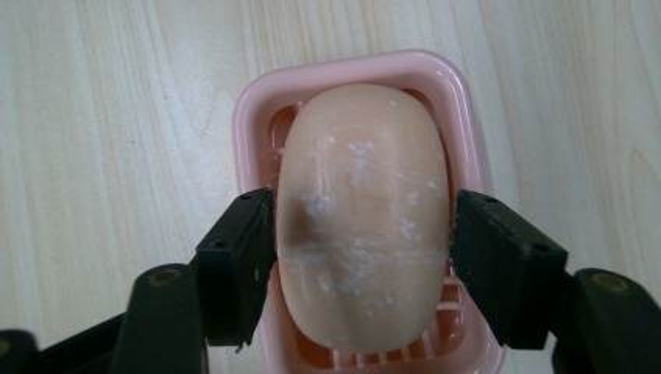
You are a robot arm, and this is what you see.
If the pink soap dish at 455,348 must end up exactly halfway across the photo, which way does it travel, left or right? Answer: left
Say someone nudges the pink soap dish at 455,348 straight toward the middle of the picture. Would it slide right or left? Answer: left
